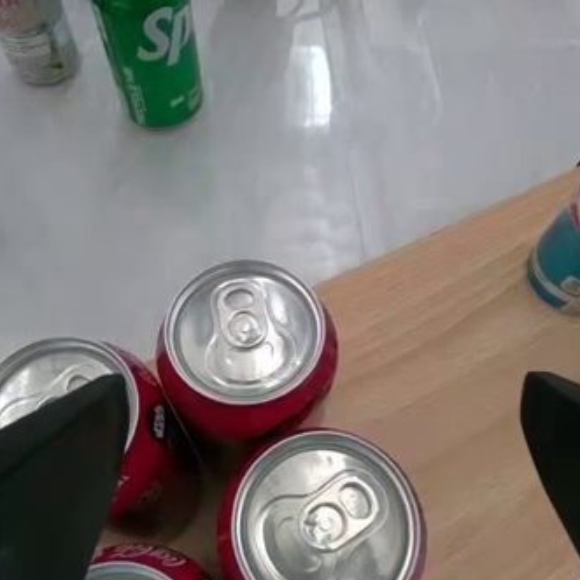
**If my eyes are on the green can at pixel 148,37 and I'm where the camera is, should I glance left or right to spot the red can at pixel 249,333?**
right

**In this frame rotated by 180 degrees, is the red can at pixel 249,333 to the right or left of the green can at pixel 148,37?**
left

